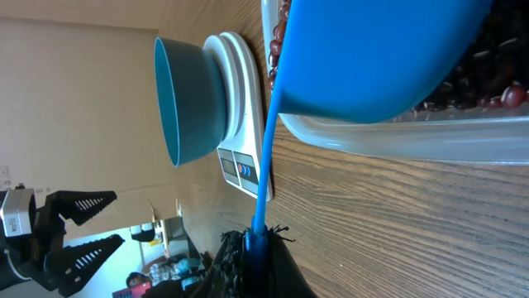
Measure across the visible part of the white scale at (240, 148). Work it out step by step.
Real span ≈ 21.2 cm
Edges: (226, 33), (248, 193)
Span in the image = √((248 − 226)² + (193 − 33)²) = 162 px
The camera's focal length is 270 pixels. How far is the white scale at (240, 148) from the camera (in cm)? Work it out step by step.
Distance = focal length × real span / span in the image = 270 × 21.2 / 162 = 35.3 cm
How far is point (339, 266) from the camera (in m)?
0.24
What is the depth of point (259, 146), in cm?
32.0
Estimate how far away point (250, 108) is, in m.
0.31
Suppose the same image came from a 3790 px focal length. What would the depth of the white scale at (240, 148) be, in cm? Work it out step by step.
Distance = focal length × real span / span in the image = 3790 × 21.2 / 162 = 496.0 cm
